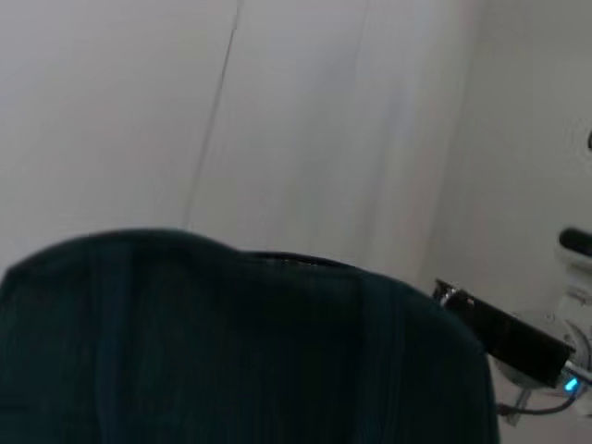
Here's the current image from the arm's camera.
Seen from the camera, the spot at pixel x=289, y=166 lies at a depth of 888 mm.
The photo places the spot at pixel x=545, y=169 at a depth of 1486 mm.
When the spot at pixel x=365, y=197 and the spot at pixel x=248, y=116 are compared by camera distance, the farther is the spot at pixel x=365, y=197.
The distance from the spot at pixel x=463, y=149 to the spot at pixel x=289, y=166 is 864 mm.
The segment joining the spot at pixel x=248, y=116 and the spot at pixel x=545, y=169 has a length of 1014 mm.
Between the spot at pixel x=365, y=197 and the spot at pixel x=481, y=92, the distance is 660 mm.
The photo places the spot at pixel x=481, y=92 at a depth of 1596 mm.
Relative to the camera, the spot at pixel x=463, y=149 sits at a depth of 1589 mm.
